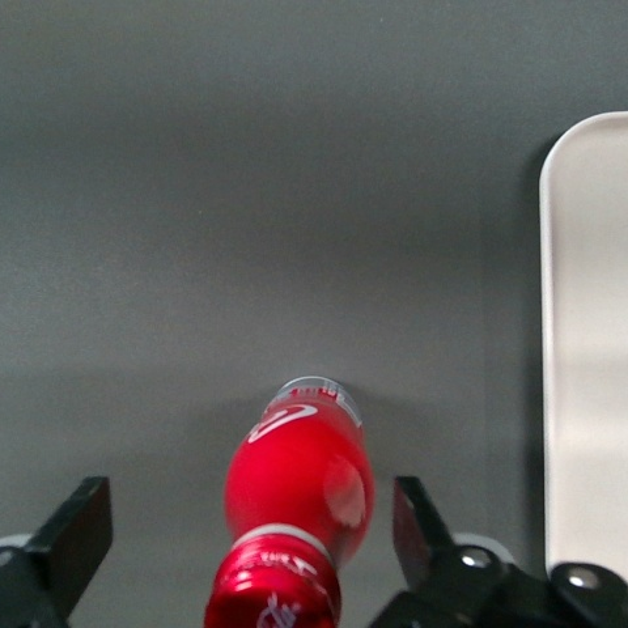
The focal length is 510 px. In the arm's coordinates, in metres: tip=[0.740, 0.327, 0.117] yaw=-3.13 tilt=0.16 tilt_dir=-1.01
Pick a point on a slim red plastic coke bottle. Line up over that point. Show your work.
Slim red plastic coke bottle: pixel (301, 487)
Where the gripper would land: (246, 487)
Error right in the image: about 0.017 m
Error up in the image: about 0.003 m
Image right, in the arm's axes = (cos(yaw), sin(yaw)) = (cos(-3.13), sin(-3.13)) = (-1.000, -0.012)
Image up, in the arm's axes = (-sin(yaw), cos(yaw)) = (0.012, -1.000)
Move = error right * image right + error up * image up = 0.017 * (-1.000, -0.012) + 0.003 * (0.012, -1.000) = (-0.017, -0.003) m
Goal = tip + move = (0.740, 0.327) + (-0.017, -0.003) = (0.723, 0.324) m
Length of the move = sqrt((-0.017)^2 + (-0.003)^2) = 0.017 m
Already lined up (within 0.02 m)? 0.017 < 0.02, so yes
